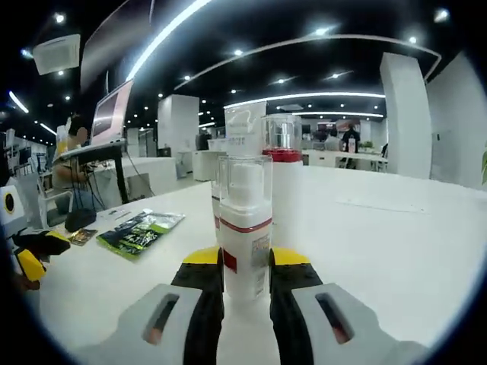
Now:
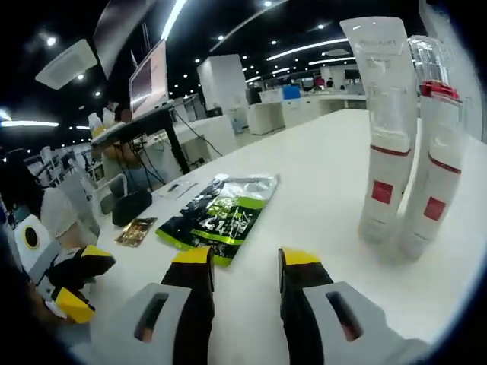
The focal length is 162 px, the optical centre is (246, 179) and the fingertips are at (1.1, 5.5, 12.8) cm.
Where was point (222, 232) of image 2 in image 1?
[137, 243]
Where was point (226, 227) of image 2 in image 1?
[140, 240]
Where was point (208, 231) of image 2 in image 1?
[129, 241]
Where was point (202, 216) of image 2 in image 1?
[128, 233]
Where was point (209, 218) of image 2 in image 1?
[131, 234]
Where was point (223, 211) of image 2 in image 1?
[141, 232]
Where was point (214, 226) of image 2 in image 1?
[133, 239]
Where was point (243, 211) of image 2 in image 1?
[152, 233]
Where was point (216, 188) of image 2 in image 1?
[141, 217]
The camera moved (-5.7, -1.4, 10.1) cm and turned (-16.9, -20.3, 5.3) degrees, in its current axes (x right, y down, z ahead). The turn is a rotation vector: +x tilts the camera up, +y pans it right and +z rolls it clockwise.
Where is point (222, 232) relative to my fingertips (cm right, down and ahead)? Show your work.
Same point in image 1: (137, 243)
Lens distortion: too large to triangulate
Estimated depth ≈ 16.3 cm
Right of the camera ≈ -2.5 cm
Down from the camera ≈ 5.6 cm
Offset = (right, down, depth) - fingertips = (-2.5, 5.6, 16.3) - (1.1, 5.5, 12.8) = (-3.6, 0.1, 3.5) cm
If I closed now, would that point be between the fingertips? no
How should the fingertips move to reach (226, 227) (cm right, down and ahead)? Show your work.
Same point in image 1: (140, 240)
Lens distortion: too large to triangulate
Estimated depth ≈ 16.9 cm
Right of the camera ≈ -2.2 cm
Down from the camera ≈ 5.2 cm
Offset = (right, down, depth) - fingertips = (-2.2, 5.2, 16.9) - (1.1, 5.5, 12.8) = (-3.3, -0.3, 4.1) cm
If I closed now, would that point be between the fingertips? no
